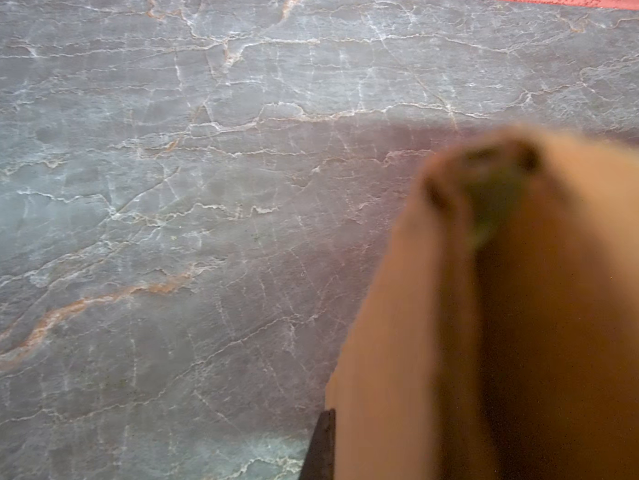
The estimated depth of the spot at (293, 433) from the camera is 5.9in.
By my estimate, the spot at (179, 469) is 5.7in from the camera.
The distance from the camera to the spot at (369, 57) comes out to 9.8in.
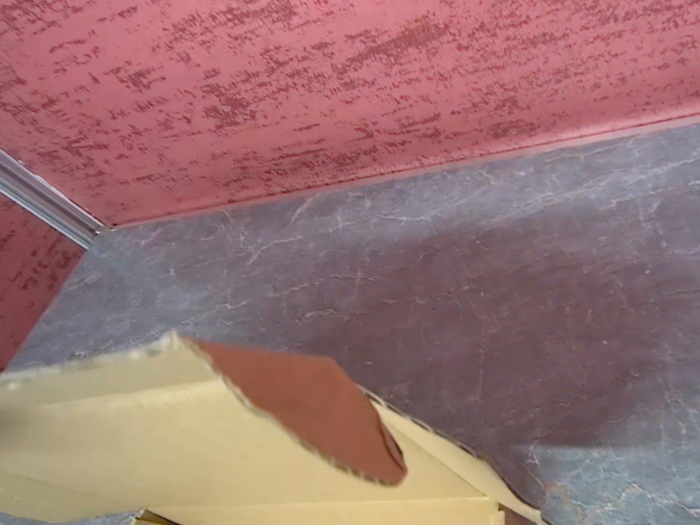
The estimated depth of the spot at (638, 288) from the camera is 12.0in.
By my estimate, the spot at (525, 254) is 14.8in from the camera.
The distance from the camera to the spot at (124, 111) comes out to 25.5in.
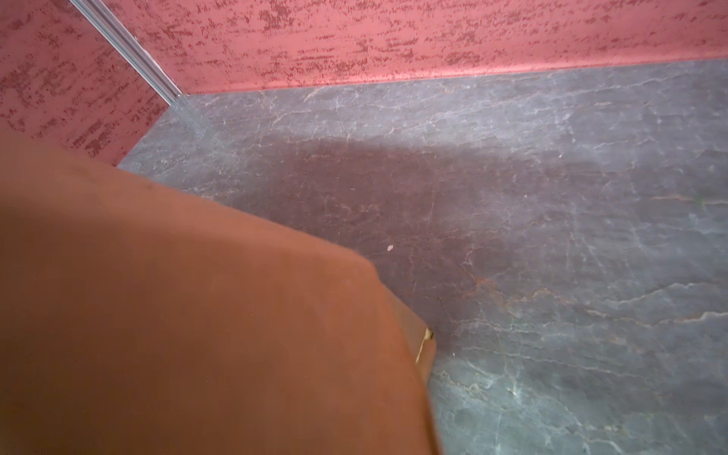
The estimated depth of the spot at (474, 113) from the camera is 13.5in.
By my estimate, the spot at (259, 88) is 23.2in from the camera.
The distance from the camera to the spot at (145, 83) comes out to 25.6in.
